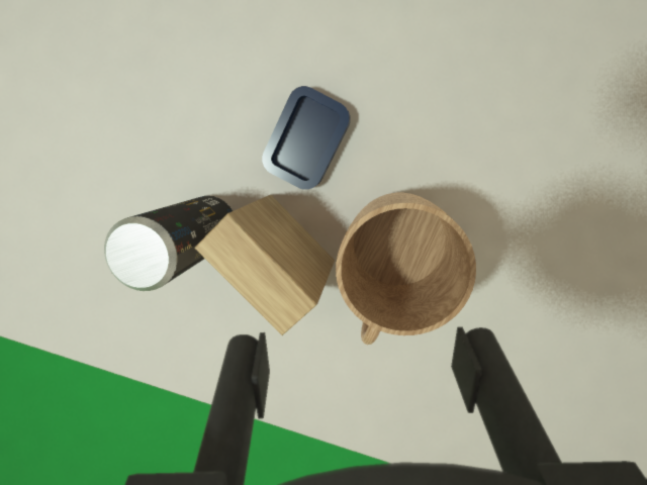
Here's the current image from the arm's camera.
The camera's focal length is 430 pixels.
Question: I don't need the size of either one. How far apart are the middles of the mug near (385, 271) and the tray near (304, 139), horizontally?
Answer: Around 12 cm.

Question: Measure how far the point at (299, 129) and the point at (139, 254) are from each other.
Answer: Around 18 cm.

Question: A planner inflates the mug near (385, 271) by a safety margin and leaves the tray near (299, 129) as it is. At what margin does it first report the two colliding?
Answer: Around 4 cm.

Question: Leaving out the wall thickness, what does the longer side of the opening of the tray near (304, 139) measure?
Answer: Around 7 cm.

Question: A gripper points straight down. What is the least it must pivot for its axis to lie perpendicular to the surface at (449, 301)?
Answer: Around 89 deg.

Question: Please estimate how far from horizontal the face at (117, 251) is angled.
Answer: Around 0 deg.

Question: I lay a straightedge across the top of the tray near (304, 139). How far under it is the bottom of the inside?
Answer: Around 1 cm.

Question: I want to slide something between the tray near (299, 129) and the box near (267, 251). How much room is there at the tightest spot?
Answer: Around 2 cm.

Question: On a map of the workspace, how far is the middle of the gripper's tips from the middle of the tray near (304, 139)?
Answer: Around 9 cm.

